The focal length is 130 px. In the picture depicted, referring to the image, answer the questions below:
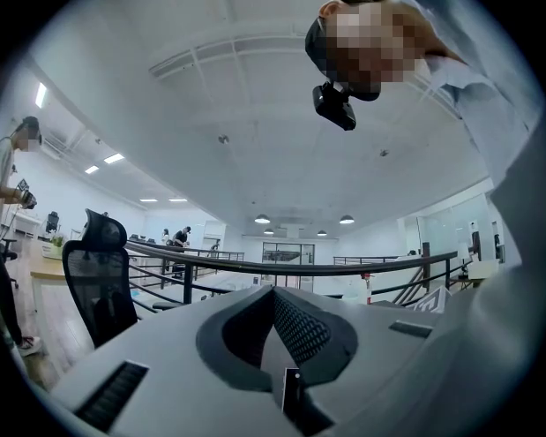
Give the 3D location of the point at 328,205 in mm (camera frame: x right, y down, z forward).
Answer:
(2645, -636, 6049)

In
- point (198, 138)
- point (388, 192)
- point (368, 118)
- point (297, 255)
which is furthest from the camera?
point (297, 255)

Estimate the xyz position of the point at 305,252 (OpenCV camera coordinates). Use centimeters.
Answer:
(180.5, 186.3, 713.4)

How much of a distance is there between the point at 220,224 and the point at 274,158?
375.2 centimetres

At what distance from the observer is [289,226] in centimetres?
711.0

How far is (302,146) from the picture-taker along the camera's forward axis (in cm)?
307.6

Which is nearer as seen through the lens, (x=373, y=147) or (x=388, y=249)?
(x=373, y=147)

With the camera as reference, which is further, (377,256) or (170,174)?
(377,256)

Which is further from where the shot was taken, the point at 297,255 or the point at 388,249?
the point at 297,255

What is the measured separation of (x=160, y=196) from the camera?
195.82 inches

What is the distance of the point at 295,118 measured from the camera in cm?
233.1

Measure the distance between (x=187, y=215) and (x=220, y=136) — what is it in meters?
4.571

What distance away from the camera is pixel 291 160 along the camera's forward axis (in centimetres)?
358.4

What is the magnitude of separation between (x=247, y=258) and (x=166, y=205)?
4790mm

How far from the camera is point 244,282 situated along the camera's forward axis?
25.525 feet

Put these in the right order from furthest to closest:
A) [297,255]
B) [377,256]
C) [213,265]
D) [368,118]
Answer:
[297,255]
[377,256]
[368,118]
[213,265]

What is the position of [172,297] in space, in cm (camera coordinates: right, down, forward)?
(-210.1, 162.9, 215.8)

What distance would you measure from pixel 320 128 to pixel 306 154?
0.891 meters

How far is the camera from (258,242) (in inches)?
275.12

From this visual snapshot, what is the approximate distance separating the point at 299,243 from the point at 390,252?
443.2cm

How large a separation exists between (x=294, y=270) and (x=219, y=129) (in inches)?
128.22

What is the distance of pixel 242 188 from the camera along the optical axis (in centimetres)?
516.2

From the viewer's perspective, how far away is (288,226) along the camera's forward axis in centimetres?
710.3
